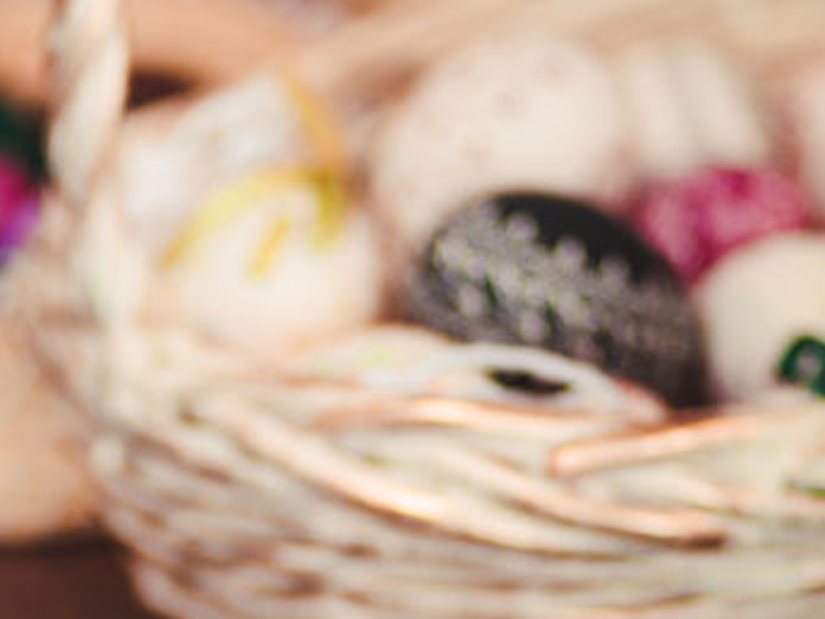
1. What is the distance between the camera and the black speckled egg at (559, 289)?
69.8 centimeters
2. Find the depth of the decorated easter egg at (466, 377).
68.7 centimeters
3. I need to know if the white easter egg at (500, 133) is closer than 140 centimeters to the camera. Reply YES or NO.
YES
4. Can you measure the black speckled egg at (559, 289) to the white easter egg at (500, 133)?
5.7 centimeters
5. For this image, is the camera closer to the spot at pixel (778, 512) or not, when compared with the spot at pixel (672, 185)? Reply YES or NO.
YES
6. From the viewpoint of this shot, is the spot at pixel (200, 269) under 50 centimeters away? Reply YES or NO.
NO
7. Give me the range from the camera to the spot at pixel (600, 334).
69.8 centimeters
